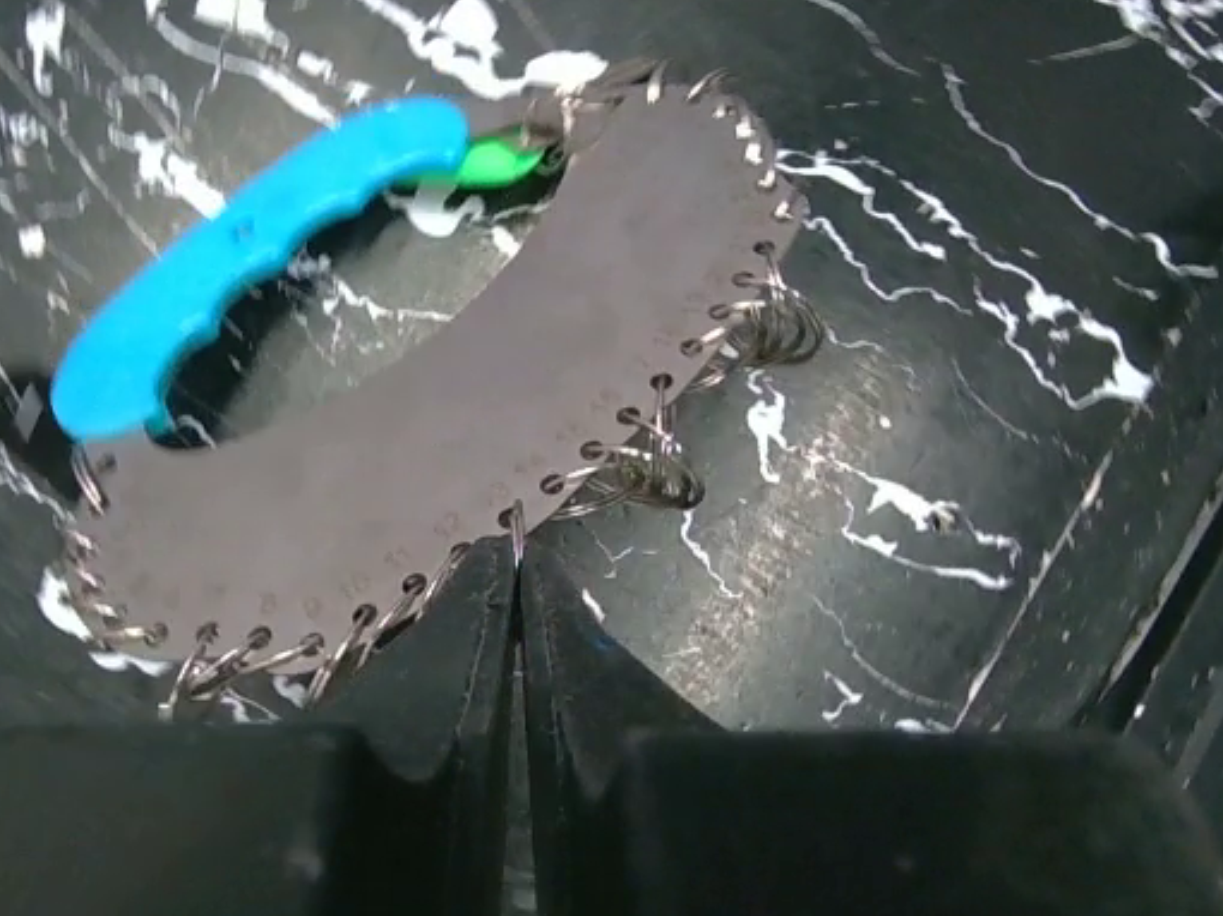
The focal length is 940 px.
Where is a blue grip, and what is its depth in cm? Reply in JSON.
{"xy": [166, 312], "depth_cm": 20.2}
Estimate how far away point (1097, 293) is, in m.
0.243
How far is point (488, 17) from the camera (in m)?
0.246
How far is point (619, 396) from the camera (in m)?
0.170
